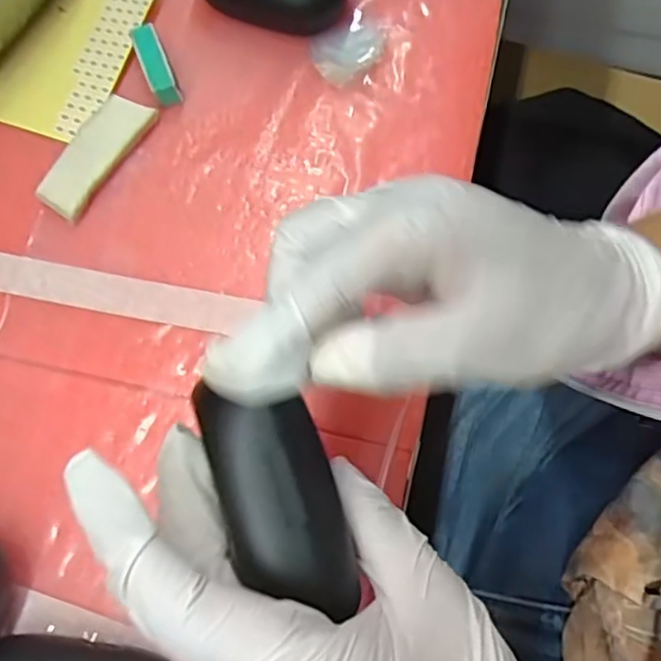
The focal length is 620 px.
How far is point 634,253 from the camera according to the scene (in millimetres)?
203

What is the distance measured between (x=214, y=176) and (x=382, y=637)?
0.233 meters

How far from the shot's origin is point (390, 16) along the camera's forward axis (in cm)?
34.4

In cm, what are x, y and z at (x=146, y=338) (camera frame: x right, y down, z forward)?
(-8.6, 0.4, 29.1)

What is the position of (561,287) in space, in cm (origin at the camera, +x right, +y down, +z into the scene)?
(6.6, -1.2, 17.9)

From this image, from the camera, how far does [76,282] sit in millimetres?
299

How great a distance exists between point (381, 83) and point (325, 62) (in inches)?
1.25

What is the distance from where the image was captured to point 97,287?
0.978 ft

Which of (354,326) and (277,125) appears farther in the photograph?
(277,125)

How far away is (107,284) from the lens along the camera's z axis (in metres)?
0.298

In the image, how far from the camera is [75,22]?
0.340 m

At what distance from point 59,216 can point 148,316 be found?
0.069 m

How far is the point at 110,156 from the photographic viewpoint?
1.022ft

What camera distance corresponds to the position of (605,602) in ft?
0.808

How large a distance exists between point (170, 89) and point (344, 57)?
9.1cm

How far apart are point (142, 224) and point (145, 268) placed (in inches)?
0.92

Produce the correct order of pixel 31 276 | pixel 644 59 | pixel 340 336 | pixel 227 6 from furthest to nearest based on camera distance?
pixel 644 59, pixel 227 6, pixel 31 276, pixel 340 336

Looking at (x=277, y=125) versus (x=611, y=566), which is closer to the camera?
(x=611, y=566)

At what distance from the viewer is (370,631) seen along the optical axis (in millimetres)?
161

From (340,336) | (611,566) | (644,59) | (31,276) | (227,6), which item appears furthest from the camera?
(644,59)

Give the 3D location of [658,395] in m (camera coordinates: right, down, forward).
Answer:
(0.131, 0.026, 0.249)

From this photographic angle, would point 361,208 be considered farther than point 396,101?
No

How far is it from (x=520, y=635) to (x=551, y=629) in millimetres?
18
